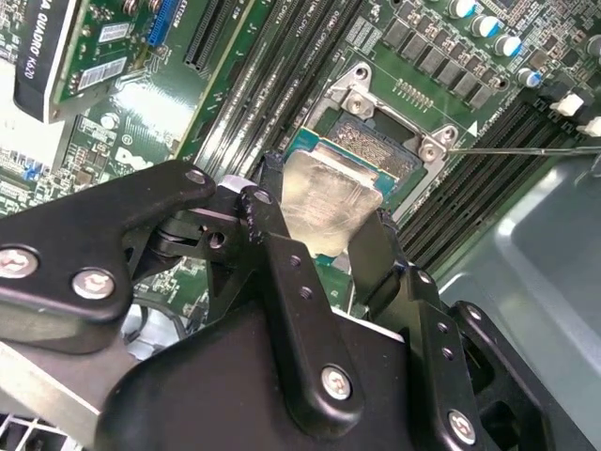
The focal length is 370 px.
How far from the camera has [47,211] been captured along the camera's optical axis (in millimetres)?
68

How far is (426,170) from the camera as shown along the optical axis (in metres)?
0.200

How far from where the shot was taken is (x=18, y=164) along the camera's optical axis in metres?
0.193

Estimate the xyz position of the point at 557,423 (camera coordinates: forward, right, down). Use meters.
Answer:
(0.084, 0.059, 0.046)

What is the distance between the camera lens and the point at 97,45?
113 mm

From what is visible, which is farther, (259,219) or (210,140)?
(210,140)

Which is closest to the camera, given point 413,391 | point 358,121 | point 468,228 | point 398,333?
point 413,391

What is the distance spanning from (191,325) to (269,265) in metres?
0.184

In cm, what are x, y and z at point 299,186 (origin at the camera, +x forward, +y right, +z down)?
(14.2, 0.0, -1.4)

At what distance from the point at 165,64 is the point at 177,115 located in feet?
0.077

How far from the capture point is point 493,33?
15.8 centimetres

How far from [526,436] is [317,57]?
0.156 metres

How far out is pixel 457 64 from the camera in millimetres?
170

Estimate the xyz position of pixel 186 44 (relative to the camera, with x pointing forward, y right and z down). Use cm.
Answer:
(16.5, -5.0, -8.0)

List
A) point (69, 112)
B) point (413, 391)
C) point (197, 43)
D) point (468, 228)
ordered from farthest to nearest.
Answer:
point (468, 228), point (197, 43), point (69, 112), point (413, 391)

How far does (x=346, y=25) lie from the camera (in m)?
0.162

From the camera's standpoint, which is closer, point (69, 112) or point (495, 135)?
point (69, 112)

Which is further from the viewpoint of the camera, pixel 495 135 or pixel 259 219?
pixel 495 135

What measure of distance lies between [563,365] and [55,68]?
0.215m

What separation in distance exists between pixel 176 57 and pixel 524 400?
180 mm

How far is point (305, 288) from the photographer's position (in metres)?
0.080

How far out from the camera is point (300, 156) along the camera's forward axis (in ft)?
0.446
